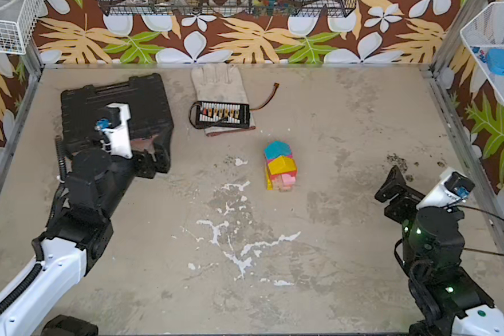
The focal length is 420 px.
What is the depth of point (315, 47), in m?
1.214
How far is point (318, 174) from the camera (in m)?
1.008
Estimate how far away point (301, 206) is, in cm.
95.5
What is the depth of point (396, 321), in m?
0.812
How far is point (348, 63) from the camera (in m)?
1.266
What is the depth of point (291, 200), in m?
0.965
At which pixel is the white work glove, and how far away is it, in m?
(215, 82), 1.171 m
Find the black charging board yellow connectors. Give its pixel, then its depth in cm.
(202, 113), 107.8 cm
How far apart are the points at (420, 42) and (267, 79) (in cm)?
45.0
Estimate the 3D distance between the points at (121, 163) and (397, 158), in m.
0.690
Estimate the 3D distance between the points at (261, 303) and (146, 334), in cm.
22.7
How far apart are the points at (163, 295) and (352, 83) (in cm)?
74.9
